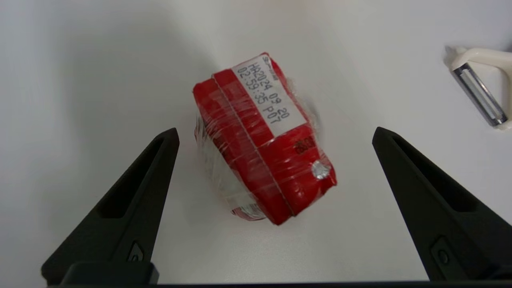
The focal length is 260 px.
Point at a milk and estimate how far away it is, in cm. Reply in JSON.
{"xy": [262, 138], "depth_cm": 7.1}
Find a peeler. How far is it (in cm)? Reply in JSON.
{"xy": [482, 86], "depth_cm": 19.0}
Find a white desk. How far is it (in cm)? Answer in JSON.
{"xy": [100, 60], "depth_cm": 16.0}
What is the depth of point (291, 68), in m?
0.179
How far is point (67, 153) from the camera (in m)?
0.147
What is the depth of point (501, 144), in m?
0.190
